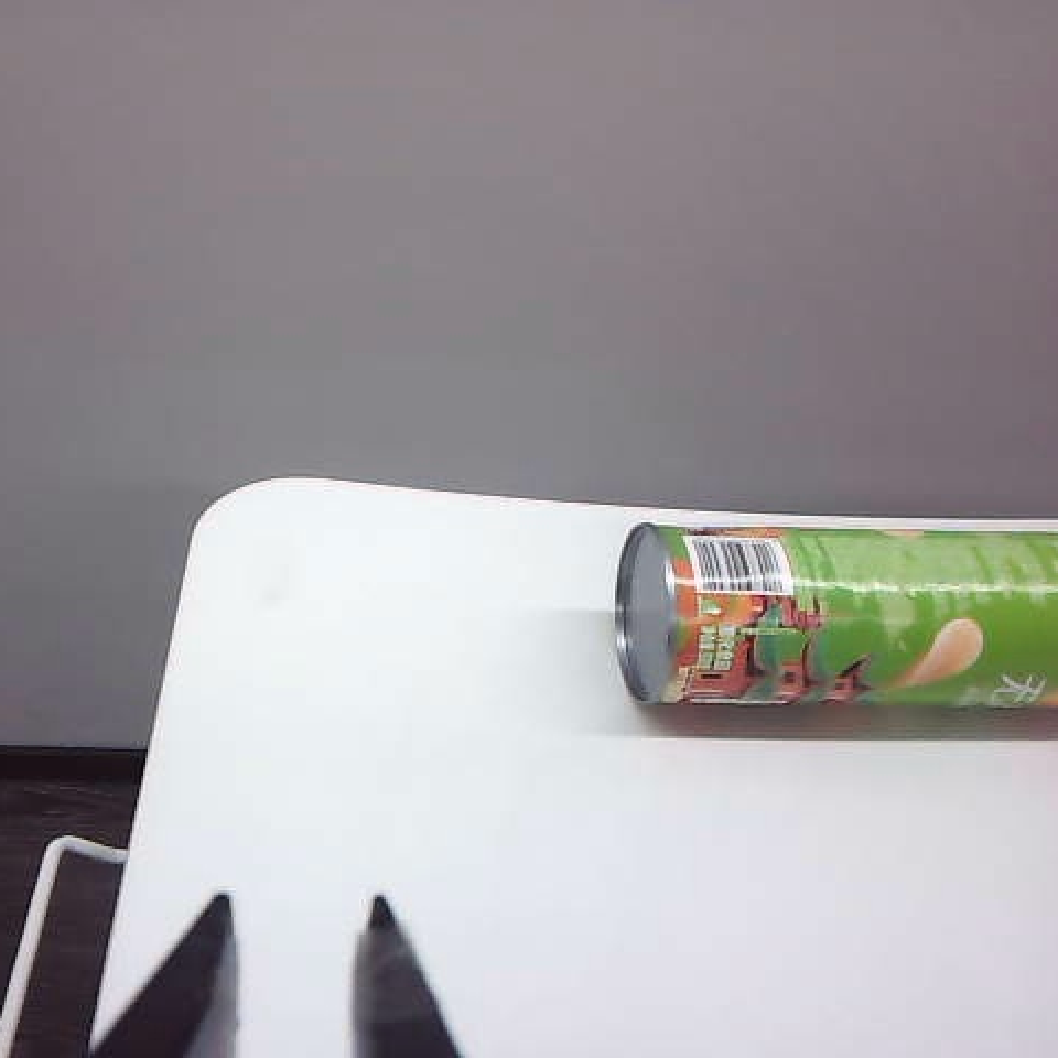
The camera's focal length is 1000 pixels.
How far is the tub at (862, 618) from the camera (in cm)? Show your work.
Physical size ≈ 6.0 cm
Edges: (847, 702), (850, 530)
Size in the image = √((850 - 847)² + (702 - 530)²) = 172 px
Depth = focal length × physical size / size in the image = 1000 × 6.0 / 172 = 34.9 cm
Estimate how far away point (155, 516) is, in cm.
93.5
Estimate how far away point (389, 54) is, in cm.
66.1
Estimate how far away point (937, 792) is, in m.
0.363
